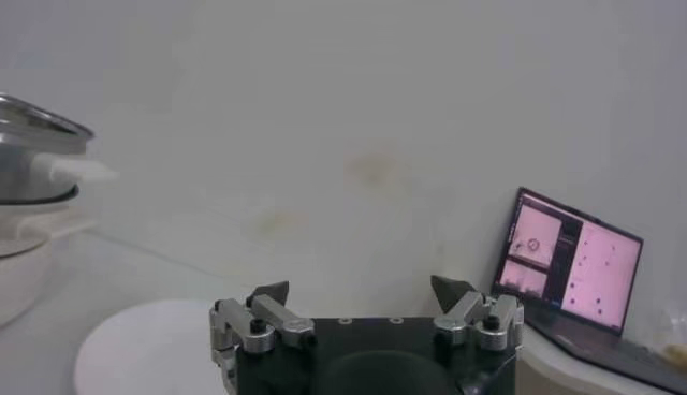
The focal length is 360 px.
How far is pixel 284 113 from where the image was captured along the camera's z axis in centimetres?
72.7

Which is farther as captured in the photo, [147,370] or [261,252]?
[261,252]

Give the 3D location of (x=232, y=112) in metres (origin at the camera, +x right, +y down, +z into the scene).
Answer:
(-0.232, -0.180, 0.716)

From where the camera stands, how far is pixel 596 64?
0.800 m

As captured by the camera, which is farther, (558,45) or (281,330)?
(558,45)

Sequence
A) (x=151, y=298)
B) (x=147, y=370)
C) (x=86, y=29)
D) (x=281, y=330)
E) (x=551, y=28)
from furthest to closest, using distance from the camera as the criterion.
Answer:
1. (x=551, y=28)
2. (x=86, y=29)
3. (x=151, y=298)
4. (x=147, y=370)
5. (x=281, y=330)

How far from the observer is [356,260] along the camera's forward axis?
77.5cm

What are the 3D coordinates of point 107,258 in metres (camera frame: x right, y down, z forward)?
(-0.425, 0.100, 0.626)

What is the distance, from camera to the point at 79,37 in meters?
0.670

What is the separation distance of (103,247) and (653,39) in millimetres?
1255

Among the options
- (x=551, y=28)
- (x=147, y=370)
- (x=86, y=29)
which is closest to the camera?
(x=147, y=370)

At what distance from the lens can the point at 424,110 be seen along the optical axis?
2.492 feet

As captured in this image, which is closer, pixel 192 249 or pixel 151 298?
pixel 151 298

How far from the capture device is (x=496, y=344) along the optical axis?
15.0 centimetres

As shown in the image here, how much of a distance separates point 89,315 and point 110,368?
0.136 m

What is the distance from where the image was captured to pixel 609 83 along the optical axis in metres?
0.810

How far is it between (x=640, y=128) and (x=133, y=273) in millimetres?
1123

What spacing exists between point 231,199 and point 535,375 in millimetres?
603

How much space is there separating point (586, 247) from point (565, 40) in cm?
47.0

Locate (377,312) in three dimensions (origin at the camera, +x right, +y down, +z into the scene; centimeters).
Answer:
(6.6, 24.7, 79.2)

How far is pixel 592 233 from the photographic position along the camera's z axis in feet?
2.693

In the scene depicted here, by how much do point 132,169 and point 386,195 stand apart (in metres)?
0.519

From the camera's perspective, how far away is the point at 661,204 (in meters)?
0.860
